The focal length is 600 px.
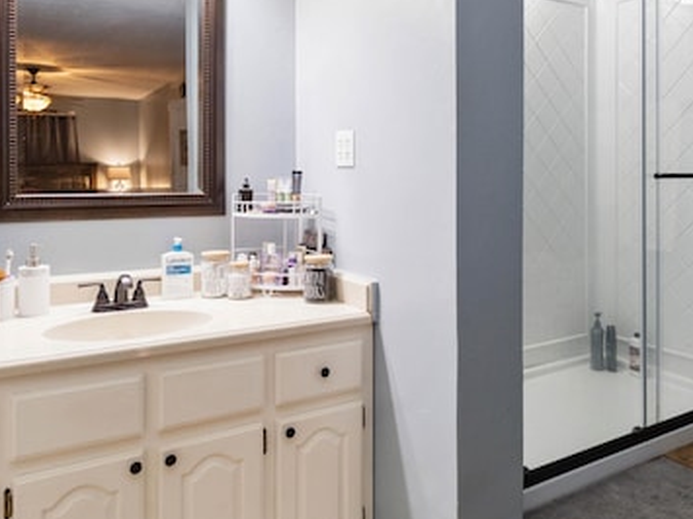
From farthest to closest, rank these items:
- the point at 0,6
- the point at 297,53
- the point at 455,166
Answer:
the point at 297,53, the point at 0,6, the point at 455,166

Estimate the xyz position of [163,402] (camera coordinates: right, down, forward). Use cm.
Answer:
(-45, 35, 154)

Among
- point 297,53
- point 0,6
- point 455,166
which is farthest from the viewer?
point 297,53

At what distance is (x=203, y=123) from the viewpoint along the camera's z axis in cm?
211

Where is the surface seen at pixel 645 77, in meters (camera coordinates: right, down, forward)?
(1.30, -0.80, 2.50)

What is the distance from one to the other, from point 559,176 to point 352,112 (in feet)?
4.62

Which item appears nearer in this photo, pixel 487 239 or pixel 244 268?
pixel 487 239

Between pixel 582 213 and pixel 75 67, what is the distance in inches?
90.8

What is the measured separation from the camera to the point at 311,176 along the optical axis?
7.19 feet

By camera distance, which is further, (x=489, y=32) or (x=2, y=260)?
(x=2, y=260)

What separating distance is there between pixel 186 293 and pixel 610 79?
2161 millimetres

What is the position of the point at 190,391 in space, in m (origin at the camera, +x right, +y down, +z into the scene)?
(-0.39, 0.33, 1.57)

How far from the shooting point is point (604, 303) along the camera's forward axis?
2897 mm

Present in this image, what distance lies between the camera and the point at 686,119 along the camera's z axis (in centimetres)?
254

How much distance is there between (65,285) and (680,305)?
97.5 inches

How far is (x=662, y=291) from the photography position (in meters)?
2.60

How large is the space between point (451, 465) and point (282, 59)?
153cm

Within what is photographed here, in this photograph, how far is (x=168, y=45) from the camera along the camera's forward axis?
205 cm

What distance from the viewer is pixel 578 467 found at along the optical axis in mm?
2058

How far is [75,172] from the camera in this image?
1.95 metres

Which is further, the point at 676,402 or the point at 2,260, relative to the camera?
the point at 676,402

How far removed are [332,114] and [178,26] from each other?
2.04 ft

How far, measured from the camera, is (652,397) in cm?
245
